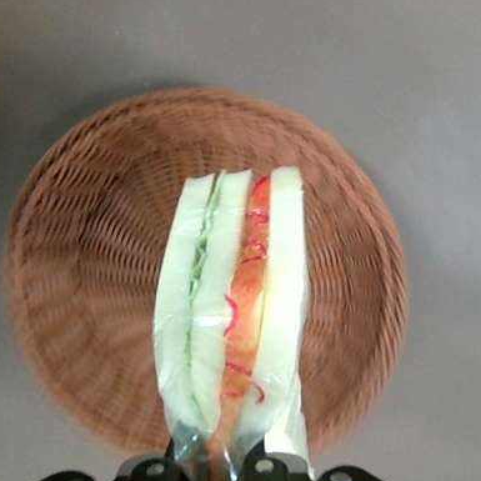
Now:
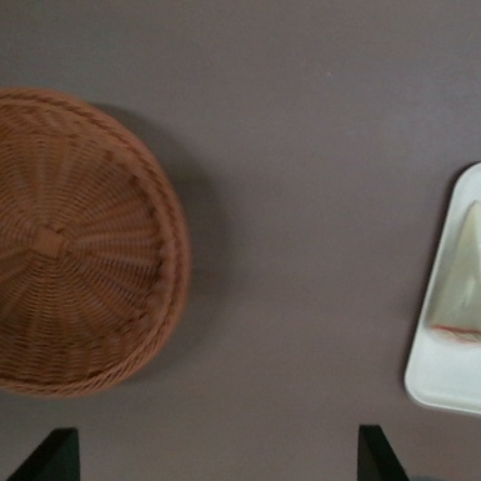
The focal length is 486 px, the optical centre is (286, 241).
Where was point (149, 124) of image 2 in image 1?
[385, 184]
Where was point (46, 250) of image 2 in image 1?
hidden
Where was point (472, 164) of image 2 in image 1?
out of view
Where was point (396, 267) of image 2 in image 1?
out of view
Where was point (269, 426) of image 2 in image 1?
out of view
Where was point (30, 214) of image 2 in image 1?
hidden
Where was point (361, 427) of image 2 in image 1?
on the gripper
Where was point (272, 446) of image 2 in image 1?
out of view
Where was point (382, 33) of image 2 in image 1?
out of view
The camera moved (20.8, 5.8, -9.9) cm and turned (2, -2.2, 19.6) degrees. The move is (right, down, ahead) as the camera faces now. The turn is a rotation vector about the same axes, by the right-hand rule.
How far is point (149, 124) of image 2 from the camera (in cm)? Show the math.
In image 1: (385, 184)
Lens distortion: small
Corrected for the turn = (385, 184) rotated by (-2, 2.2, -19.6) degrees = (382, 167)
Disparity in x = 382 - 149 = 233 px
Pixels from centre = 382 - 286 = 96 px
Depth = (focal length × move right - pixels from centre × move ahead) / disparity = (486 × 20.8 - 96 × (-9.9)) / 233 = (10108.8 - (-950.4)) / 233 = 11059.2 / 233 = 47.5 cm
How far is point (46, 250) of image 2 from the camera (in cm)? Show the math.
In image 1: hidden, so can't triangulate
Depth by eye ≈ 48.6 cm
